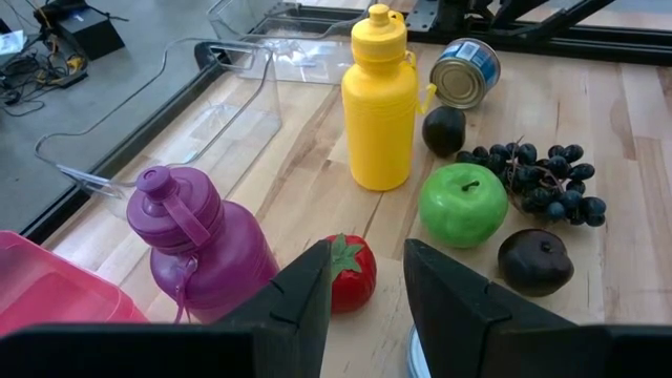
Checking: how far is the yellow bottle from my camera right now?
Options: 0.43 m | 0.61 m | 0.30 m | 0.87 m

0.30 m

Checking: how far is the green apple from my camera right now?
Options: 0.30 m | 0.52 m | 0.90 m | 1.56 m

0.30 m

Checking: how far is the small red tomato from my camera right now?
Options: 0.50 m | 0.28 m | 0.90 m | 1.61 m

0.28 m

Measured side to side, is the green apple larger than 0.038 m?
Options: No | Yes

Yes

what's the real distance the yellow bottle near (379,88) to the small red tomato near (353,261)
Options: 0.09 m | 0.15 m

0.15 m

